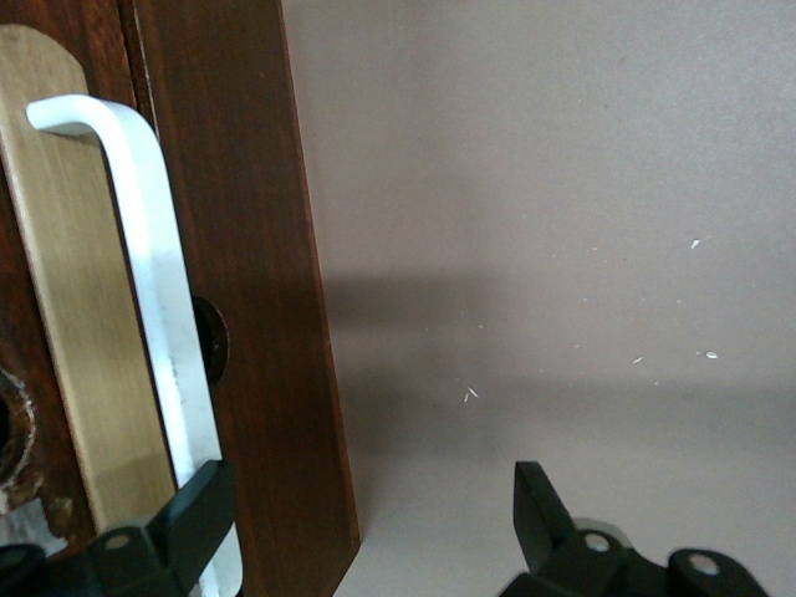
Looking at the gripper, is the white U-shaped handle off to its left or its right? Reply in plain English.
Relative to the gripper, the white U-shaped handle is on the left.

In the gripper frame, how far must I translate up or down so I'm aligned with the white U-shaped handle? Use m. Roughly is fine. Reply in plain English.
From the hand camera's perspective, the white U-shaped handle is offset from the gripper centerline by 0.11m up.

